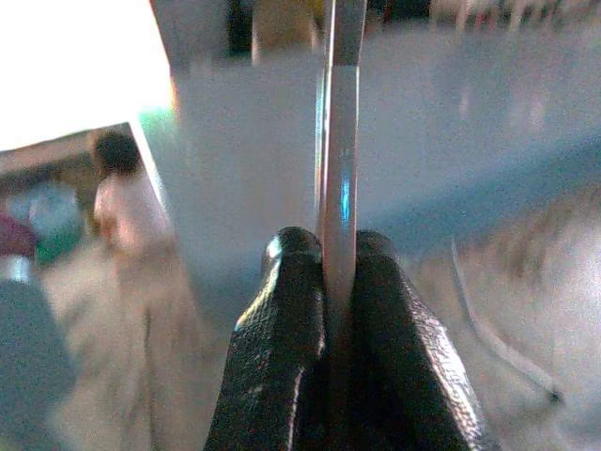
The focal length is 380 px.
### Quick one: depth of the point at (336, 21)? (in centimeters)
8.4 cm

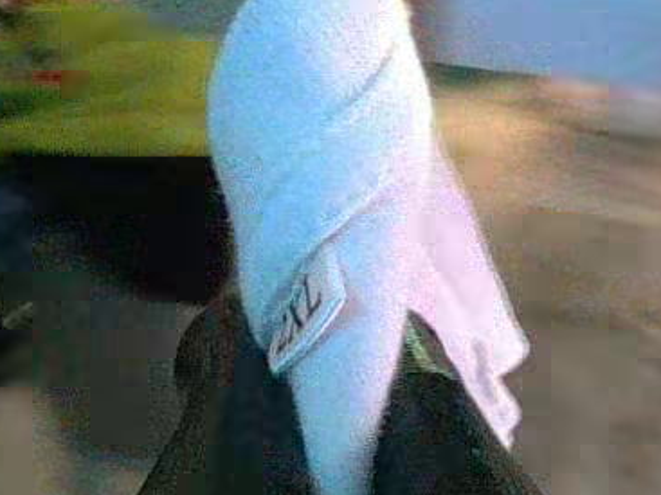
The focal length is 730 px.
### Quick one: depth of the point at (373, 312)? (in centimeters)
6.7 cm

